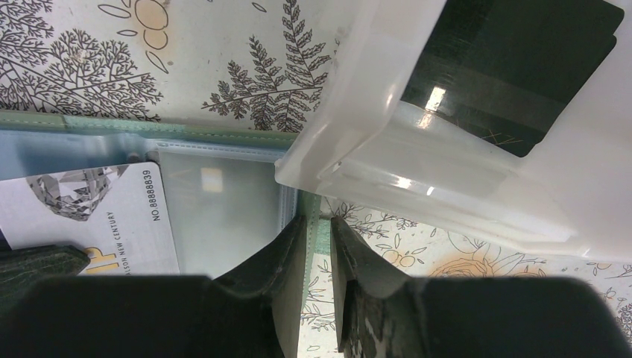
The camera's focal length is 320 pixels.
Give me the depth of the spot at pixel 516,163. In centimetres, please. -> ~14.6 centimetres
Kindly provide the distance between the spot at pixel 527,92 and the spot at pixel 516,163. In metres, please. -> ~0.034 metres
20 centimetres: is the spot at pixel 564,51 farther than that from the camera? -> no
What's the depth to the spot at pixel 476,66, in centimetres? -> ~12.2 centimetres
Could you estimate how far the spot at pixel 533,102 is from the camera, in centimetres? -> ~13.0 centimetres
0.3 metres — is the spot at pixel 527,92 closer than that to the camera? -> yes
